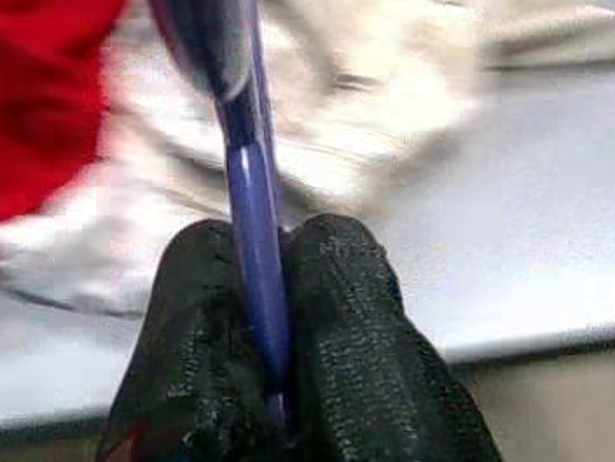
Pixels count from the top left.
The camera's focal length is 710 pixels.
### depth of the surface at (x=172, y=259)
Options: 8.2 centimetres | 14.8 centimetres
8.2 centimetres

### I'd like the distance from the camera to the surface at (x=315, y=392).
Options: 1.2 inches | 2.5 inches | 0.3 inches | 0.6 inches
2.5 inches

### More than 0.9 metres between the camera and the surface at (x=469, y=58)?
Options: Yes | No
No

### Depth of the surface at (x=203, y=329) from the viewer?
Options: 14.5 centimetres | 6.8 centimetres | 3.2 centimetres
6.8 centimetres

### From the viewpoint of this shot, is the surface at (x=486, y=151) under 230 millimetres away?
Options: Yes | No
No

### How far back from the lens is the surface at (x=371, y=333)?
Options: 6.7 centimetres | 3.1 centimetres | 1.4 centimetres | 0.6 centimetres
6.7 centimetres

